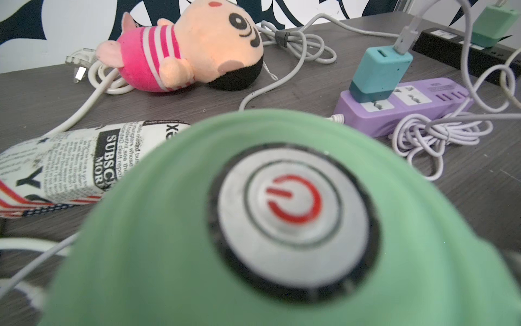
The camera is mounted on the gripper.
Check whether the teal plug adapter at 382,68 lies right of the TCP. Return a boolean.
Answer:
true
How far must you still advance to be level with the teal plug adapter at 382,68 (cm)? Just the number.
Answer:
12.6
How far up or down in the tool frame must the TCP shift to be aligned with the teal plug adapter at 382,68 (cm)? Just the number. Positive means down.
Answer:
-8.0
